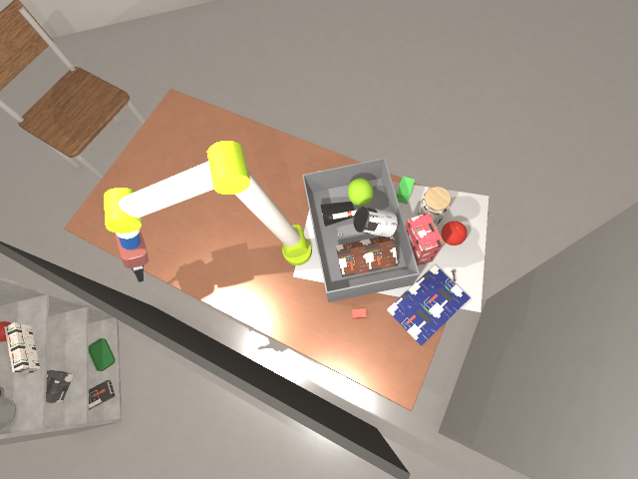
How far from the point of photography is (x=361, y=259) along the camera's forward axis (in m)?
1.15

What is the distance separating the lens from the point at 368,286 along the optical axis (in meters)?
1.09

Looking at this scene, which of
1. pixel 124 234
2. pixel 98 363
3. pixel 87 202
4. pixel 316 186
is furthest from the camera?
pixel 98 363

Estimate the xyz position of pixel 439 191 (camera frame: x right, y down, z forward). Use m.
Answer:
(0.353, -0.142, 1.145)

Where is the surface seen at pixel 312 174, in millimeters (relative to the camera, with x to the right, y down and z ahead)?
(-20, -201, 1202)

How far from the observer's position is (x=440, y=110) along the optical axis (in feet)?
7.83

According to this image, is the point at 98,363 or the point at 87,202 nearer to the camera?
the point at 87,202

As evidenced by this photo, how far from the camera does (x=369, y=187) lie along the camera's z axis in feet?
3.85

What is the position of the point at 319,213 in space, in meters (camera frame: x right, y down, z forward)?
(0.002, -0.087, 1.279)

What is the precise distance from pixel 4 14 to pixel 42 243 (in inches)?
45.96

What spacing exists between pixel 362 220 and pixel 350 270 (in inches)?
6.56

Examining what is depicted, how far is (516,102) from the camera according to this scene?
7.775 feet

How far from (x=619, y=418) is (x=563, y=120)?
2.13 meters

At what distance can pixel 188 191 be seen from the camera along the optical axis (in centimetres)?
74.9

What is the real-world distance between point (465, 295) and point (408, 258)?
198 mm

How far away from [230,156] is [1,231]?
2.35 m

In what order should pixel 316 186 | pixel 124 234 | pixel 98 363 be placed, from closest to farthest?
pixel 124 234 < pixel 316 186 < pixel 98 363

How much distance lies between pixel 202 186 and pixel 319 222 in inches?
22.71

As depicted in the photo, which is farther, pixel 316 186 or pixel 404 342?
pixel 316 186

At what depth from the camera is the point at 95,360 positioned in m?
1.97

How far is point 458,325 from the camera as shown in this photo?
1925 mm

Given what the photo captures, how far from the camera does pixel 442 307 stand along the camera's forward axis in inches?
44.68
